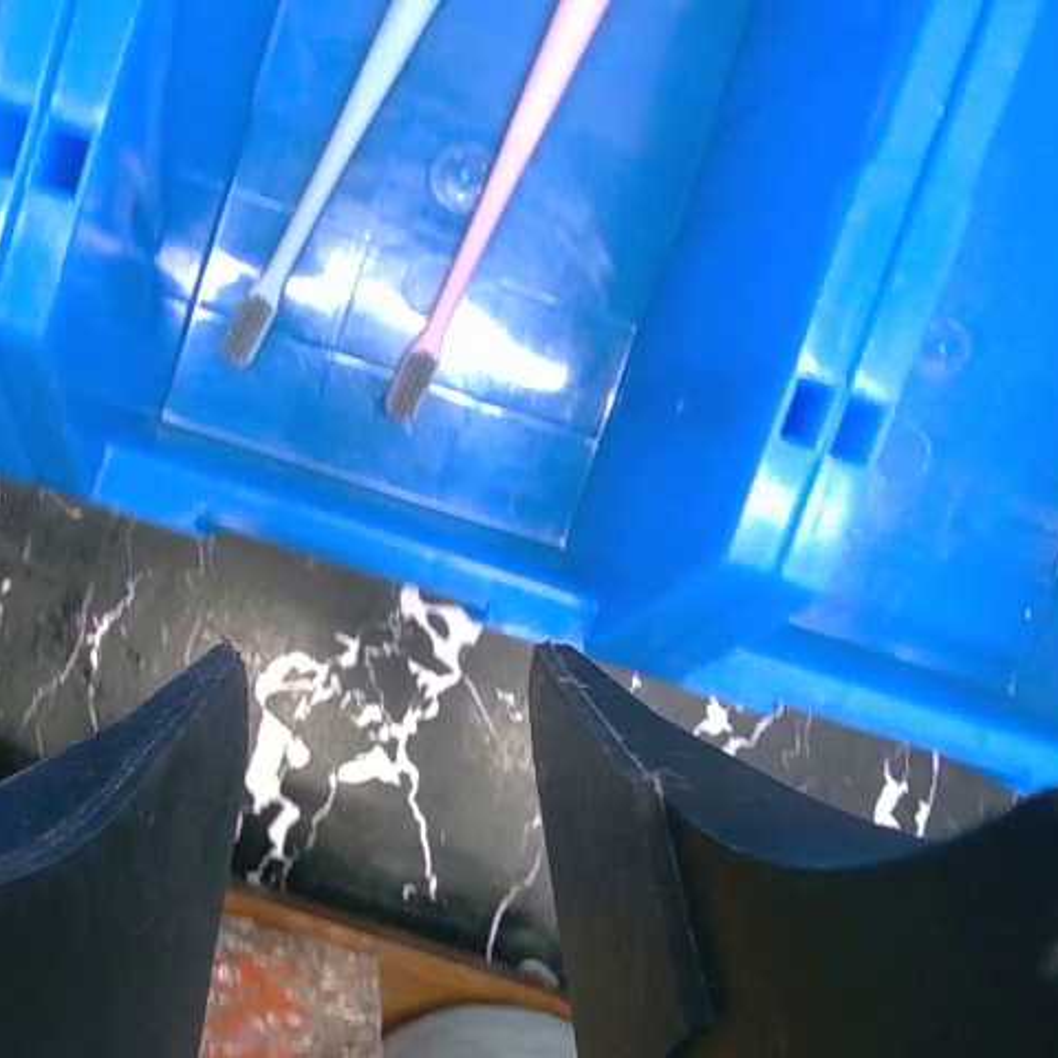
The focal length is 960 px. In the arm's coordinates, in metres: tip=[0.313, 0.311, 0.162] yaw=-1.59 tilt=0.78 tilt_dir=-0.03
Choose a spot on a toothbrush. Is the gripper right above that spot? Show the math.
Toothbrush: pixel (247, 336)
Where the gripper would land: (361, 575)
Error right in the picture ≈ -0.033 m
Error up in the picture ≈ 0.063 m
Picture right, in the arm's axes = (cos(yaw), sin(yaw)) = (cos(-1.59), sin(-1.59)) = (-0.019, -1.000)
Picture up, in the arm's axes = (-sin(yaw), cos(yaw)) = (1.000, -0.019)
Move = error right × picture right + error up × picture up = -0.033 × (-0.019, -1.000) + 0.063 × (1.000, -0.019) = (0.064, 0.032) m
New position = tip + move = (0.313, 0.311) + (0.064, 0.032) = (0.377, 0.343) m
Length of the move = √(0.064² + 0.032²) = 0.072 m
Lined up (within 0.02 m)? 0.072 ≥ 0.02, so no
